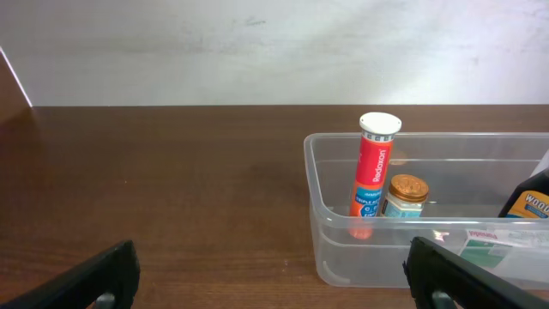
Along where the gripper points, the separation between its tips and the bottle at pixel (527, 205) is 15.8 centimeters.
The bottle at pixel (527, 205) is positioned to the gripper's right.
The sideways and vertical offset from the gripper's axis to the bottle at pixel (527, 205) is 25.5 centimeters to the right and 9.6 centimeters down.
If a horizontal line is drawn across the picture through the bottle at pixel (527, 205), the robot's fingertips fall below it.
